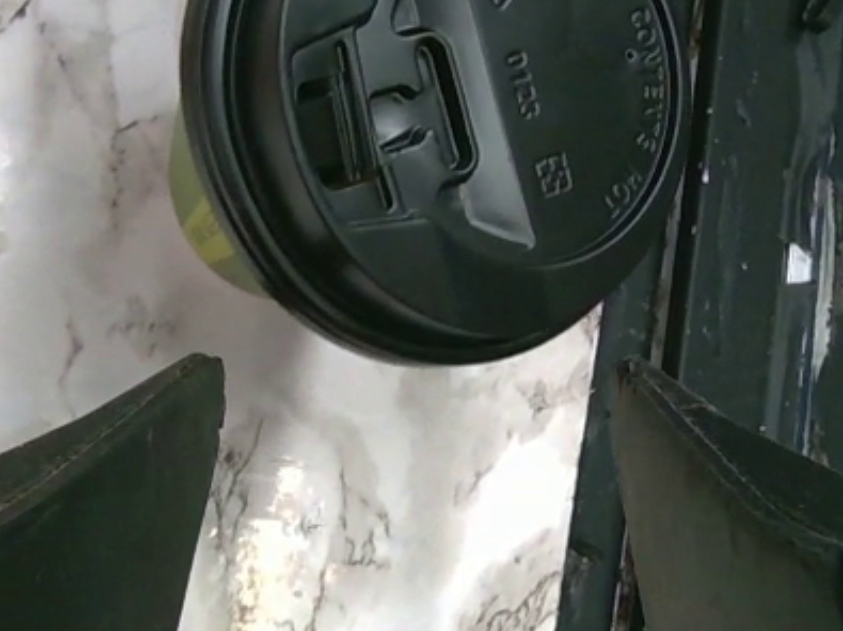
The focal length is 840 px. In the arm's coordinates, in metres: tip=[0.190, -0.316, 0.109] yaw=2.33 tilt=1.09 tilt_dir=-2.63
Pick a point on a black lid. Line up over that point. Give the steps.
Black lid: pixel (434, 94)
Spot straight below the gripper: (413, 379)
Offset right in the image ≈ -0.009 m, after correcting for the viewing angle (in raw pixels, the point is right of the landing spot)
Offset up in the image ≈ 0.042 m
Image right, in the arm's axes = (cos(yaw), sin(yaw)) = (cos(2.33), sin(2.33)) = (-0.688, 0.725)
Image up, in the arm's axes = (-sin(yaw), cos(yaw)) = (-0.725, -0.688)
Move = offset right · image right + offset up · image up = -0.009 · (-0.688, 0.725) + 0.042 · (-0.725, -0.688) = (-0.024, -0.035) m
New position = tip + move = (0.190, -0.316) + (-0.024, -0.035) = (0.166, -0.351) m
Distance to move = √((-0.024)² + (-0.035)²) = 0.042 m
Already lined up (within 0.02 m)? 0.042 ≥ 0.02, so no
